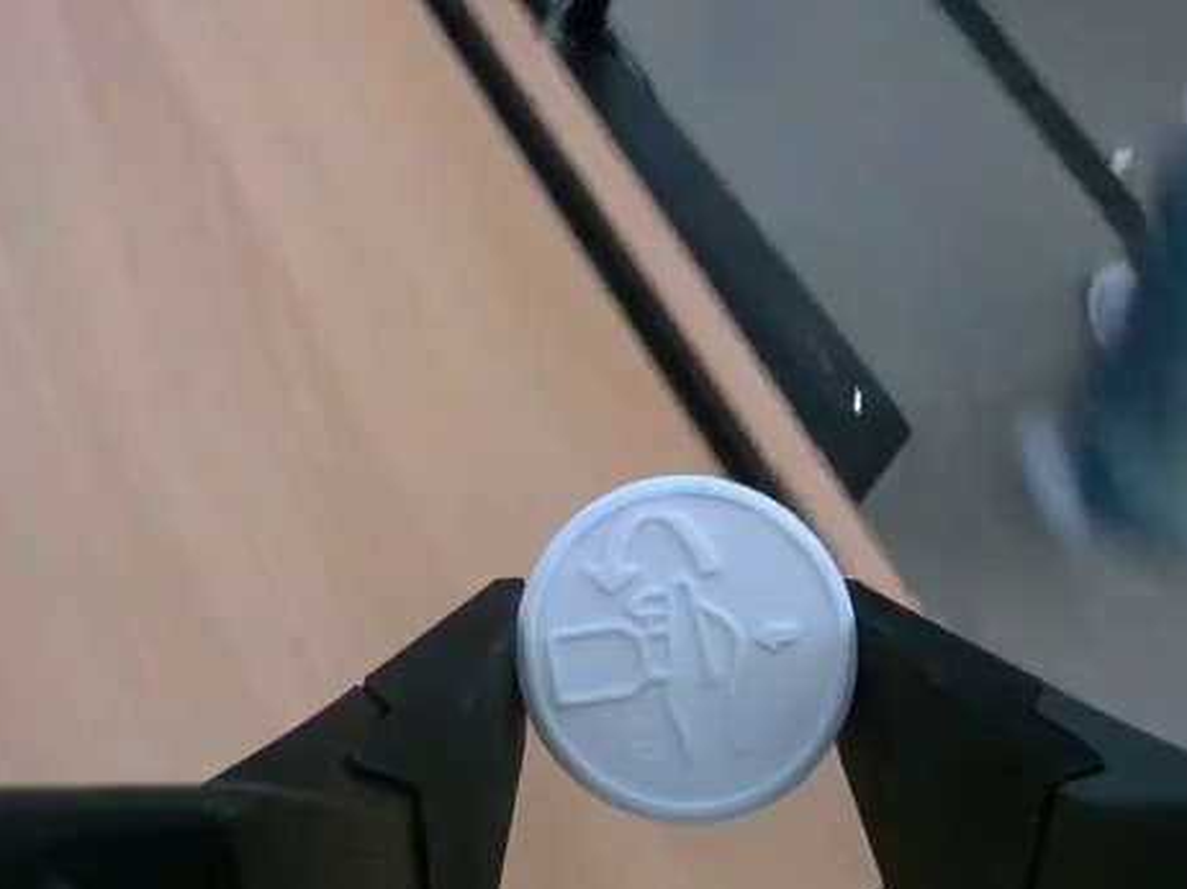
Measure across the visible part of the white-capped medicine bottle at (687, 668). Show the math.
True size ≈ 3.8 cm
Edge pixels: (687, 476), (687, 820)
Apparent size = 820 − 476 = 344 px
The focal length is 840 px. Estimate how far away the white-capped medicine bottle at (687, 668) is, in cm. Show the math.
Distance = focal length × true size / apparent size = 840 × 3.8 / 344 = 9.3 cm
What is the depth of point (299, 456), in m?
0.214
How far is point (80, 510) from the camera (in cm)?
20.8
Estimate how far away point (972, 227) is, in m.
1.275
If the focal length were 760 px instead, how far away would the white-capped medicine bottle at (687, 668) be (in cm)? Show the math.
Distance = focal length × true size / apparent size = 760 × 3.8 / 344 = 8.4 cm
